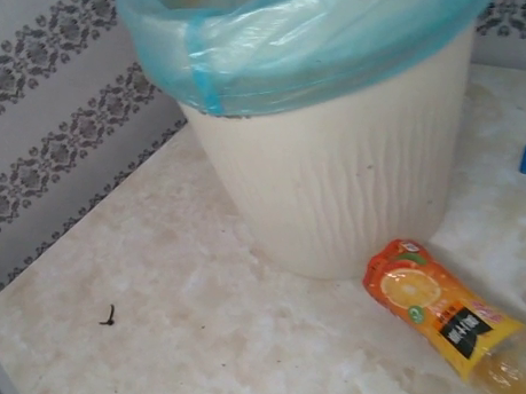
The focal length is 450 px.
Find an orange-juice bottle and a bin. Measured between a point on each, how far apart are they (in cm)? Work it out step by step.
Orange-juice bottle: at (489, 348), depth: about 32.2 cm
Bin: at (316, 87), depth: about 27.3 cm
Difference in the image plane: about 21.8 cm
Depth difference = 32.2 - 27.3 = 4.9 cm
Total distance = sqrt(difference in the image plane^2 + depth difference^2) = sqrt(21.8^2 + 4.9^2) = 22.3 cm
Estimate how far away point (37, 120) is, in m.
0.66
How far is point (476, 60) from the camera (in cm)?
59.8
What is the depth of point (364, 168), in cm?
33.8
